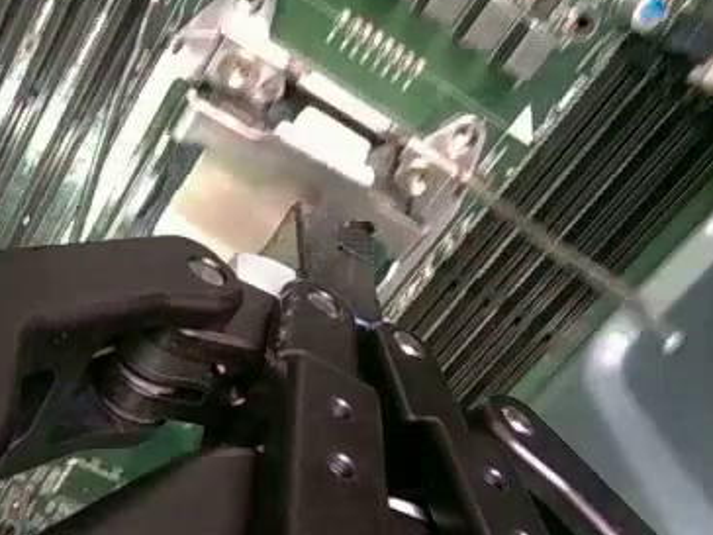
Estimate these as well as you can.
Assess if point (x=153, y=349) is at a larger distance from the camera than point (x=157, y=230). No.
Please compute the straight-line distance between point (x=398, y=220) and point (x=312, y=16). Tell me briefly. A straight line from point (x=398, y=220) to point (x=312, y=16) would be 0.05 meters long.
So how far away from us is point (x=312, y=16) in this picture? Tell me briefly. Measured from the camera, point (x=312, y=16) is 0.16 meters away.
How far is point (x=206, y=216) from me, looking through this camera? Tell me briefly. Looking through the camera, point (x=206, y=216) is about 0.17 meters away.
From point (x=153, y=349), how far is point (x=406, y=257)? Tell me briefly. A string stretched from point (x=153, y=349) to point (x=406, y=257) would measure 0.09 meters.
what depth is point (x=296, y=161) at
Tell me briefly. The z-distance from the camera to point (x=296, y=161) is 0.17 meters.
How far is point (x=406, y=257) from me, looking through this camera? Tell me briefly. The range from the camera to point (x=406, y=257) is 0.19 meters.
